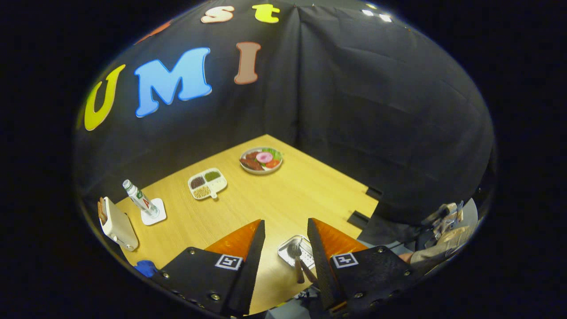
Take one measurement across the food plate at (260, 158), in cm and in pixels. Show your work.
Actual size ≈ 20.8 cm
Opposite edges: (240, 162), (282, 159)
Size in pixels = √((282 - 240)² + (162 - 159)²) = 42 px
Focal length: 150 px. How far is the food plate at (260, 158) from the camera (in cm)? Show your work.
Distance from the camera = focal length · actual size / size in pixels = 150 · 20.8 / 42 = 74.3 cm
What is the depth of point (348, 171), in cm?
94.1
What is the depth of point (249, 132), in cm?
89.6
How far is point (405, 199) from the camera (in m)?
0.81
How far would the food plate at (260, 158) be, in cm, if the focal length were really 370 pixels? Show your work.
Distance from the camera = focal length · actual size / size in pixels = 370 · 20.8 / 42 = 183.2 cm
